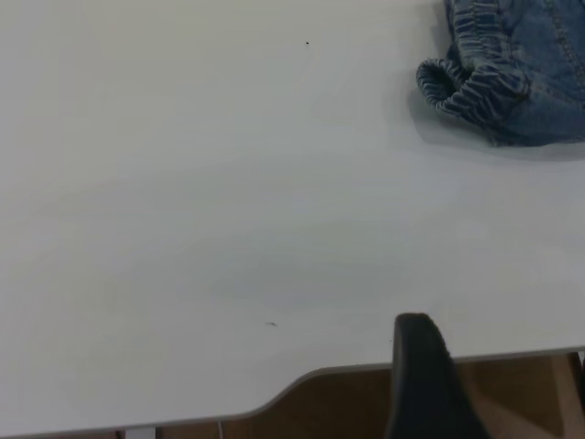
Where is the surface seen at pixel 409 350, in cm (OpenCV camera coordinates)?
(2.1, 2.4, 10.8)

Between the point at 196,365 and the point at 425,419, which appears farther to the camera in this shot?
the point at 196,365

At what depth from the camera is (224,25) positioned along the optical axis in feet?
1.817

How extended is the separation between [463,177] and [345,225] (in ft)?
0.342

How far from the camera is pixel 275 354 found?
0.394 metres

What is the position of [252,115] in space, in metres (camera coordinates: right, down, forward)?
(-0.041, -0.098, 0.499)

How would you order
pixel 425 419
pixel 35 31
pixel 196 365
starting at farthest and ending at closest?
pixel 35 31
pixel 196 365
pixel 425 419

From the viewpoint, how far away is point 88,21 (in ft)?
1.868

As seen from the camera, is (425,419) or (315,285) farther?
(315,285)

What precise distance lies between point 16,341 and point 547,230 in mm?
401

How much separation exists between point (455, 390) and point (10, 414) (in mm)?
377

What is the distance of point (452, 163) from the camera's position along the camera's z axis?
460 millimetres

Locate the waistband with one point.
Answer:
(475,79)

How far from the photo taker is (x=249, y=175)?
1.540 ft

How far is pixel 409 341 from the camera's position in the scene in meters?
0.111

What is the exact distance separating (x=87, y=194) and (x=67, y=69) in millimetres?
148

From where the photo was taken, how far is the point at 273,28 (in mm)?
548

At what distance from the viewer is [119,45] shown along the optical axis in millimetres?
549
